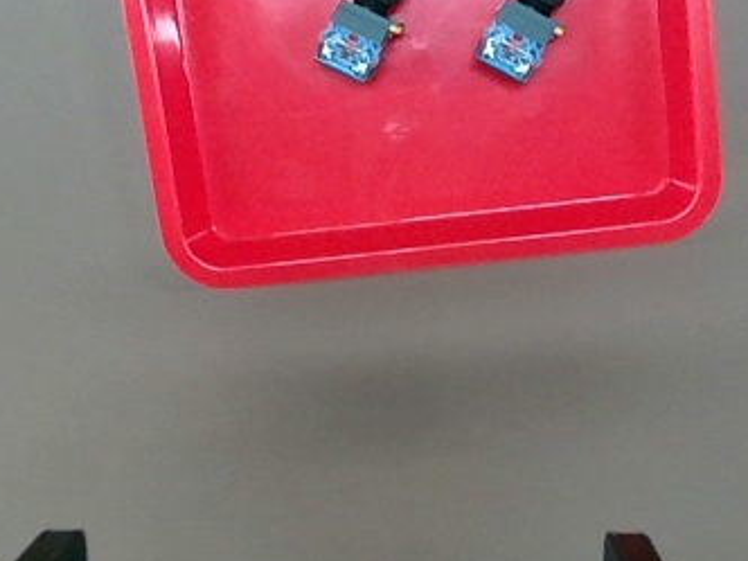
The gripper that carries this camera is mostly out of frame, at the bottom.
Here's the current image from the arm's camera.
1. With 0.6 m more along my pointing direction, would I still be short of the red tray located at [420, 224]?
nope
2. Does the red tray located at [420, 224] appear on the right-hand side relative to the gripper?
yep
